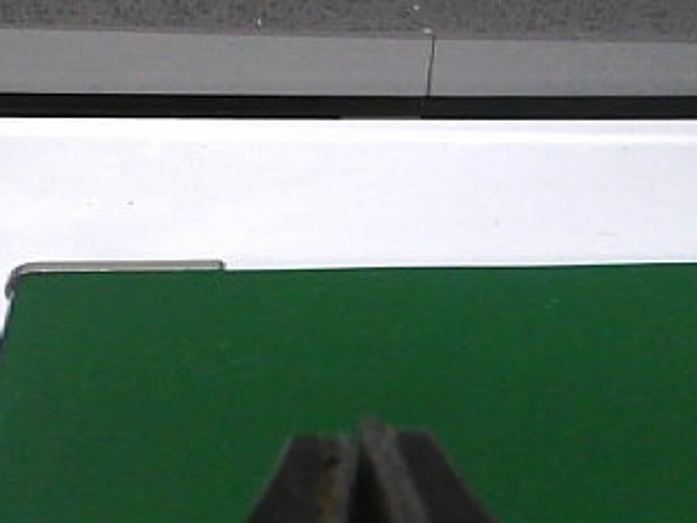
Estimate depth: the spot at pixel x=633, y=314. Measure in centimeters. 40.0 cm
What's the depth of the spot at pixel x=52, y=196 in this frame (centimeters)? 53.7 cm
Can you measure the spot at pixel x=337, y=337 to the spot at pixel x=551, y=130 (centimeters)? 25.0 cm
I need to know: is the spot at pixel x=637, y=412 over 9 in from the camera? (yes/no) yes
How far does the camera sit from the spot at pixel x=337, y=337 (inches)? 15.3 in
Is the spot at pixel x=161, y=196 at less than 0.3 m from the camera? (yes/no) no
